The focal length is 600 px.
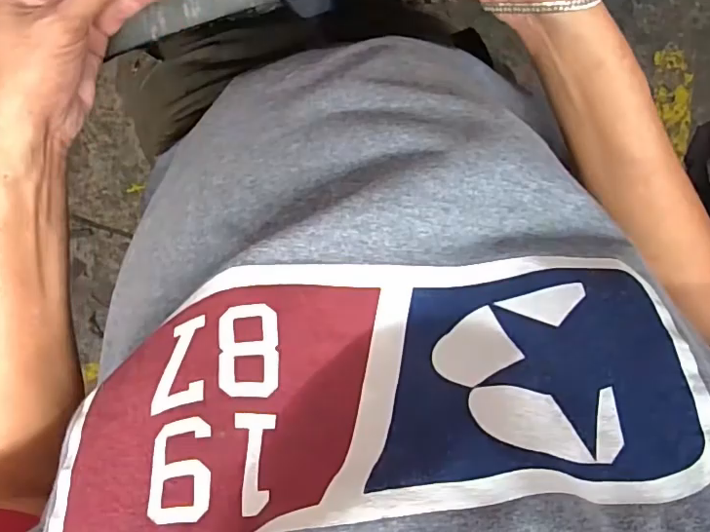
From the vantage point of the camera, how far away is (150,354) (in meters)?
0.204

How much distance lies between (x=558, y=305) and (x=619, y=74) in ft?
0.494

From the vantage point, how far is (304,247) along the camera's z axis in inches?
8.78

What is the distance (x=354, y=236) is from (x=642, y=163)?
192 mm

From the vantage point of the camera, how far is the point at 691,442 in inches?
6.88

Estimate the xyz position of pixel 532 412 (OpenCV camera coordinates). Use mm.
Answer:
(59, 46, 185)

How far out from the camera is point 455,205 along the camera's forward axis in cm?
24.0

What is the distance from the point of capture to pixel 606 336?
211 millimetres

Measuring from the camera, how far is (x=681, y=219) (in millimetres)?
311

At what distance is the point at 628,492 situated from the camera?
168 millimetres

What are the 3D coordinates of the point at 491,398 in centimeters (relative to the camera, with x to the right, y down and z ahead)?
(4.5, 4.2, 18.7)

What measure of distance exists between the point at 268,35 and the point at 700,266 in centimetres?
46.2

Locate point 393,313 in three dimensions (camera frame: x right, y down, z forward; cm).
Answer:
(1.5, 1.8, 22.8)

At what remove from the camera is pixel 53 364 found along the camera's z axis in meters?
0.318

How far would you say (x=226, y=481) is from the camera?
173mm
